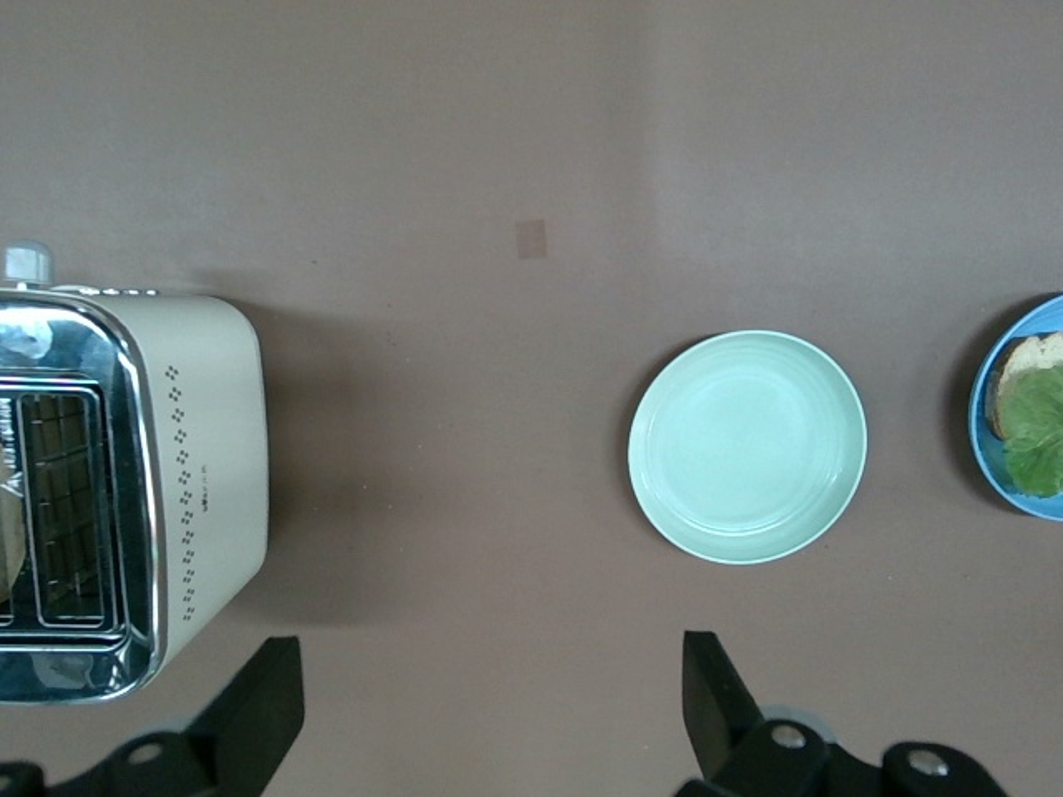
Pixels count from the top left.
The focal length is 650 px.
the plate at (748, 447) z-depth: 54.3 cm
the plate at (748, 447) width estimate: 19.6 cm
